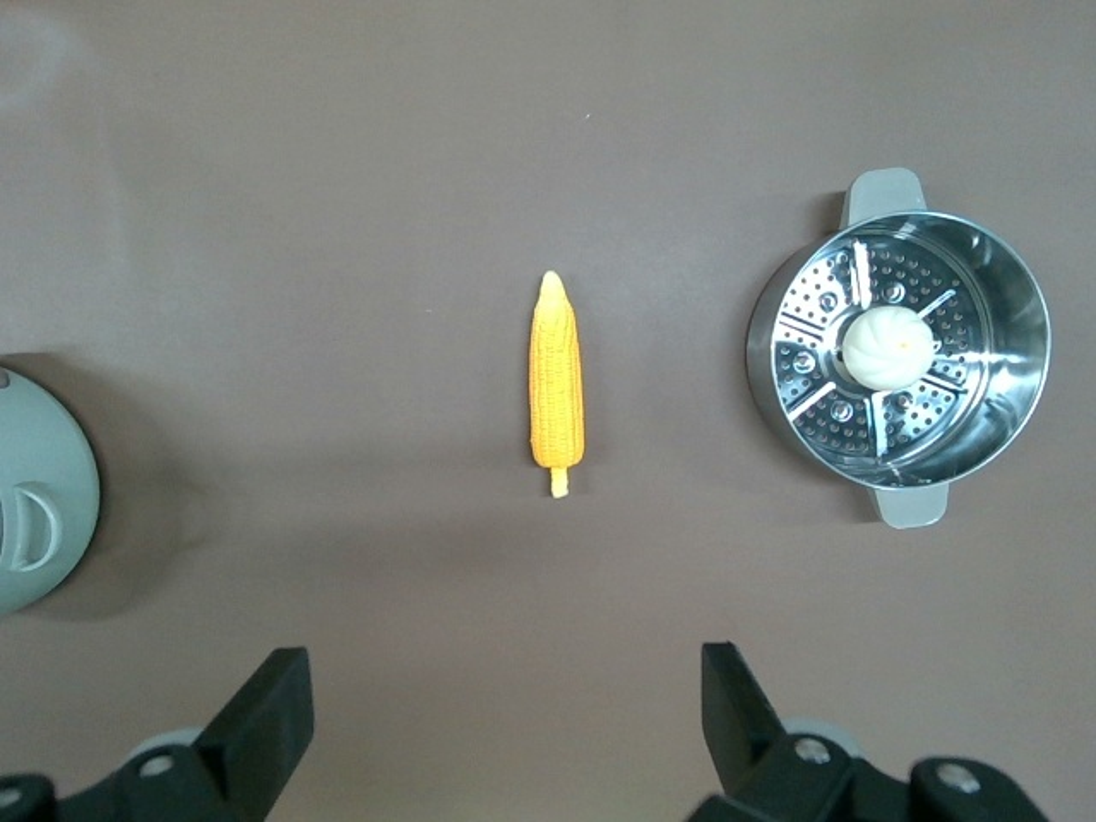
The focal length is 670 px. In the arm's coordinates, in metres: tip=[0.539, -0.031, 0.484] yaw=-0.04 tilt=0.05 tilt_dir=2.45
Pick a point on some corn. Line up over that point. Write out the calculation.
Corn: pixel (557, 437)
Going straight down, the gripper lands at: (553, 437)
Gap right in the picture ~ 0.004 m
Gap up in the picture ~ 0.000 m
Picture right, in the arm's axes = (cos(yaw), sin(yaw)) = (cos(-0.04), sin(-0.04)) = (0.999, -0.040)
Picture up, in the arm's axes = (-sin(yaw), cos(yaw)) = (0.040, 0.999)
Move = gap right * picture right + gap up * picture up = 0.004 * (0.999, -0.040) + 0.000 * (0.040, 0.999) = (0.004, 0.000) m
Goal = tip + move = (0.539, -0.031) + (0.004, 0.000) = (0.543, -0.031) m
Length of the move = sqrt(0.004**2 + 0.000**2) = 0.004 m
Lined up before the move (within 0.02 m)? 0.004 < 0.02, so yes
